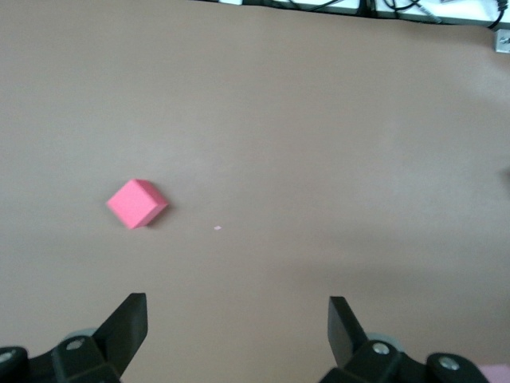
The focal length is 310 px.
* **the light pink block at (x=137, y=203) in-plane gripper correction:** left: 18.4 cm / up: 1.9 cm
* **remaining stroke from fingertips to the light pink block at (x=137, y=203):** 33.5 cm
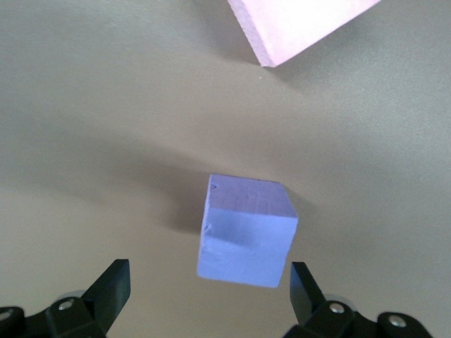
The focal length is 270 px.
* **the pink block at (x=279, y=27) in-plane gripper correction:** right: 3.5 cm / up: 13.5 cm
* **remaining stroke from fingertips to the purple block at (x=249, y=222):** 0.9 cm
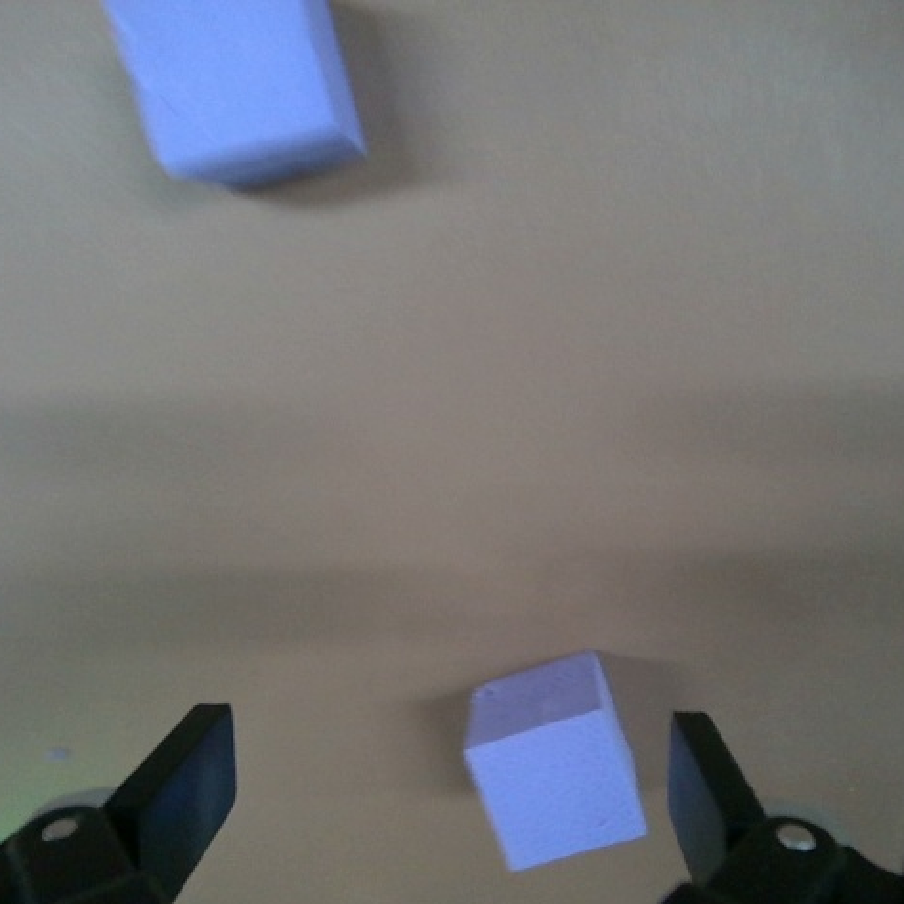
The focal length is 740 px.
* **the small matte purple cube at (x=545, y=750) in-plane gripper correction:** right: 2.9 cm / down: 6.1 cm
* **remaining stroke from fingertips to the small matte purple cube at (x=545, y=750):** 12.5 cm
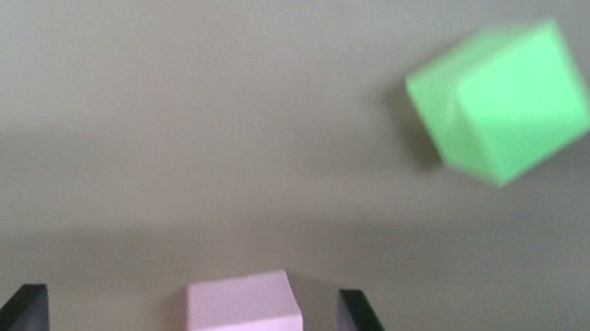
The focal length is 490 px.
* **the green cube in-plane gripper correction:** right: 15.0 cm / up: 6.9 cm
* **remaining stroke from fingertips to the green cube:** 8.7 cm
